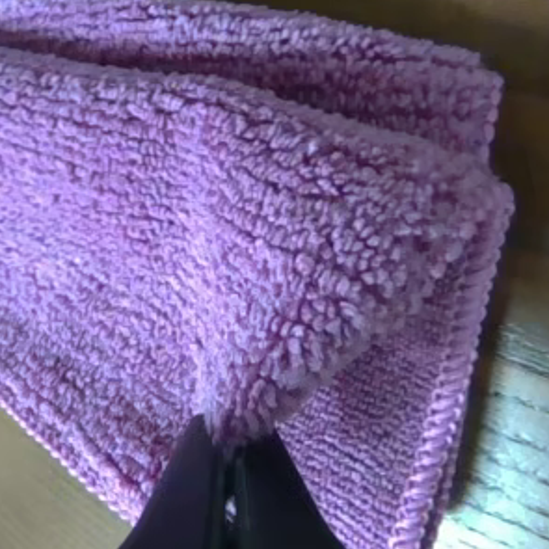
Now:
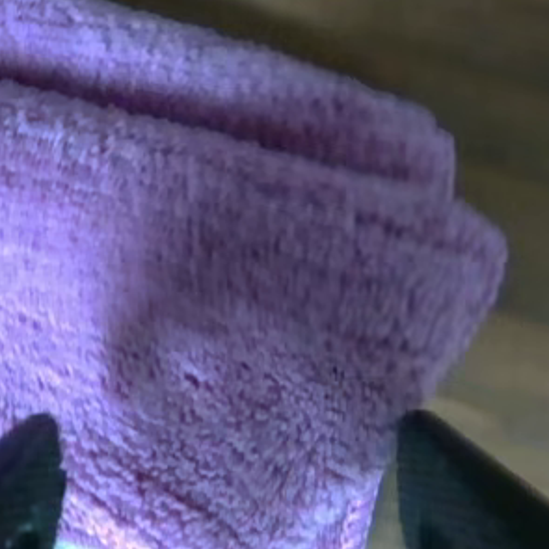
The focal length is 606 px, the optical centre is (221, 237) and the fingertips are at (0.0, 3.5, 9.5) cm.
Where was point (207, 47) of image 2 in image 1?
[247, 19]
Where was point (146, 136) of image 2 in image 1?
[180, 90]
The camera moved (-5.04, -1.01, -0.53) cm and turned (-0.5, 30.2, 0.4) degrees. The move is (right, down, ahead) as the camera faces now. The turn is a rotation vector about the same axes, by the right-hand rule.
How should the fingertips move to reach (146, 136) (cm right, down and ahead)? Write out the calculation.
In image 1: (180, 90)
Lens distortion: small
With the camera's turn undone = (180, 90) rotated by (0.5, -30.2, -0.4) degrees = (-191, 55)
Shift in x = -191 − 146 = -337 px
Pixels from centre = -191 − 221 = -412 px
Depth = (focal length × move right − pixels from centre × move ahead) / shift = (606 × (-5.04) − (-412) × (-0.53)) / (-337) = (-3054.24 − 218.36) / (-337) = -3272.6 / (-337) = 9.7 cm
Right of the camera = (x − centre x) × depth / focal length = (146 − 221) × 9.7 / 606 = -1.2 cm
Down from the camera = (y − centre y) × depth / focal length = (136 − 237) × 9.7 / 606 = -1.6 cm
Offset = (right, down, depth) − fingertips = (-1.2, -1.6, 9.7) − (0.0, 3.5, 9.5) = (-1.2, -5.1, 0.2) cm
Between the fingers? no
